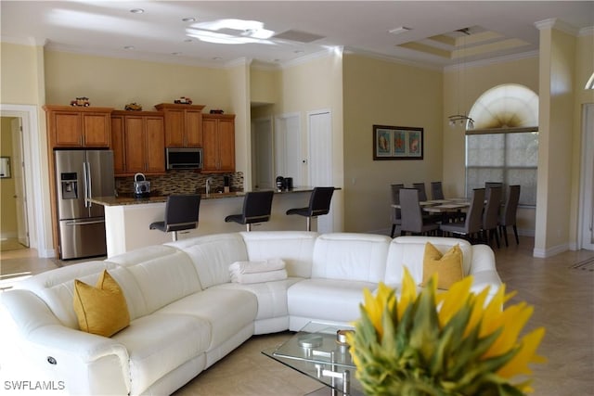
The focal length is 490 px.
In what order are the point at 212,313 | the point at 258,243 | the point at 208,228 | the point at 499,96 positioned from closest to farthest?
1. the point at 212,313
2. the point at 258,243
3. the point at 208,228
4. the point at 499,96

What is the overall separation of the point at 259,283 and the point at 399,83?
6.09 meters

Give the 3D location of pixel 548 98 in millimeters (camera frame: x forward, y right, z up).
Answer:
(6703, 3470, 1372)

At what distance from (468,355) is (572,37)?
25.5 feet

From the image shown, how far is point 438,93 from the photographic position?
32.0 ft

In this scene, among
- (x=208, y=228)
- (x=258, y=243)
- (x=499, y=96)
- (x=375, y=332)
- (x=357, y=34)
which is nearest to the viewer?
(x=375, y=332)

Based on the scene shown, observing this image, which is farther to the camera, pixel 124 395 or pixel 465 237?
pixel 465 237

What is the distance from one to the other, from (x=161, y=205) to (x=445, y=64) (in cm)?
656

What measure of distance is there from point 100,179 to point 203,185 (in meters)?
2.19

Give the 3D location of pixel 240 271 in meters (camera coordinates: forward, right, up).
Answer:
(4.11, -0.48, -0.62)

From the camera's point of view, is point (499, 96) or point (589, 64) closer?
point (589, 64)

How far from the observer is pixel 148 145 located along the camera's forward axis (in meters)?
8.20

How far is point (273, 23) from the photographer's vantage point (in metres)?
6.48

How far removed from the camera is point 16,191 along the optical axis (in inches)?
362

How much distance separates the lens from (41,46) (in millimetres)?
7184

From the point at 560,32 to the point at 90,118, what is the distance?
6.98 metres

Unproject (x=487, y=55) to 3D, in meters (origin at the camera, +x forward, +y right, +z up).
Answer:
(8.82, 3.47, 2.60)

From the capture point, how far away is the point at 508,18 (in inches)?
255

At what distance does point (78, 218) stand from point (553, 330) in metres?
6.43

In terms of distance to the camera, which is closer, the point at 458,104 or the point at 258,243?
the point at 258,243

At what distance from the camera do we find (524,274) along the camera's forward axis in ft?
19.4

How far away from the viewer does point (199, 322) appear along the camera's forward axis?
3.20 meters

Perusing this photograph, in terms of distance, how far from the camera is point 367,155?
8.49m
